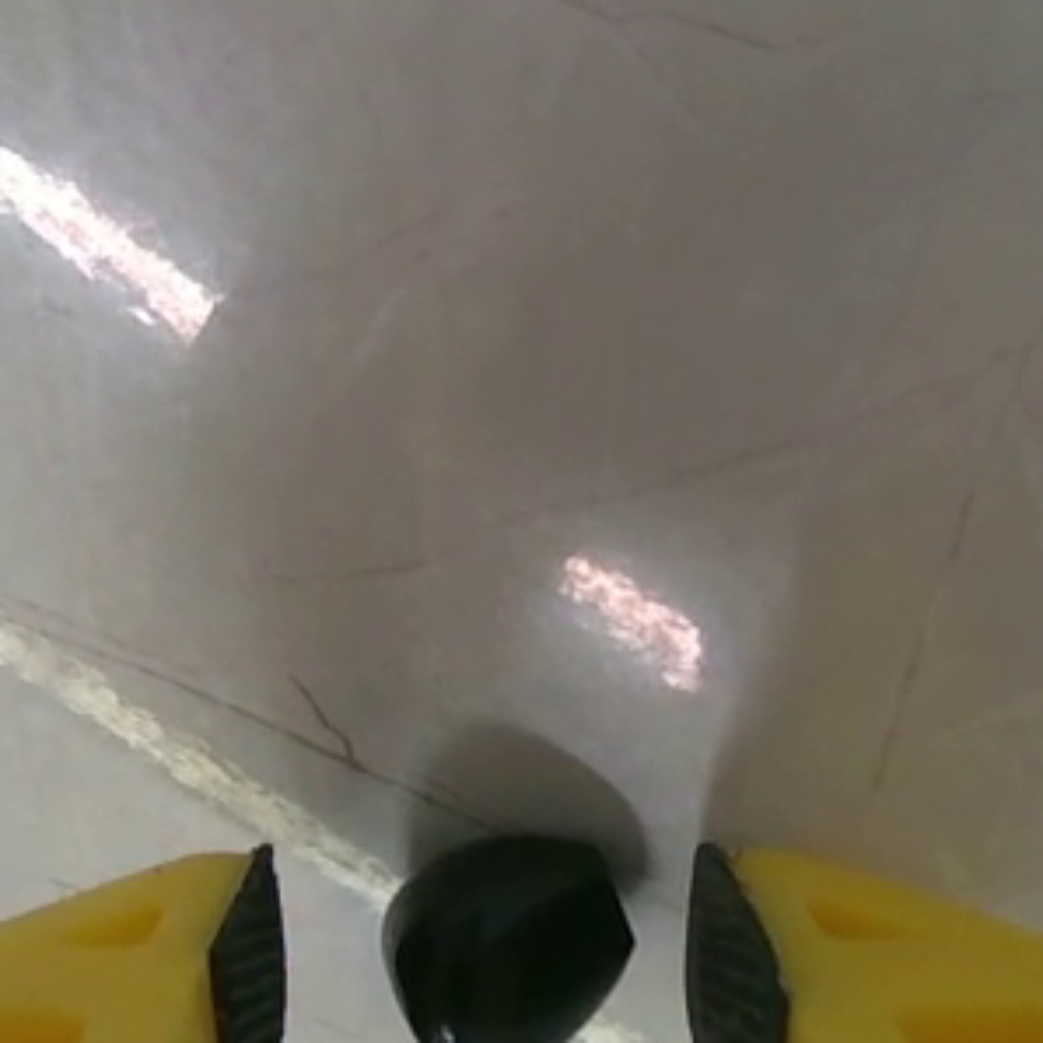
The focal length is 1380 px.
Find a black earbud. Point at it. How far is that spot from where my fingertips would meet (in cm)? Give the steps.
Where the fingertips would meet: pixel (481, 922), depth ≈ 9.3 cm
Black earbud: pixel (512, 932), depth ≈ 8.8 cm
Forward = object depth - fingertip depth = 8.8 - 9.3 = -0.5 cm
Right of the fingertips ≈ 0.2 cm
Down from the fingertips ≈ -0.1 cm
Distance = √(forward² + right² + down²) = √((-0.5)² + 0.2² + (-0.1)²) = 0.5 cm
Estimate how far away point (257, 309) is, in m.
0.079
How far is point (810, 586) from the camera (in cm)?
8.1
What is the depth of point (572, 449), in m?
0.080
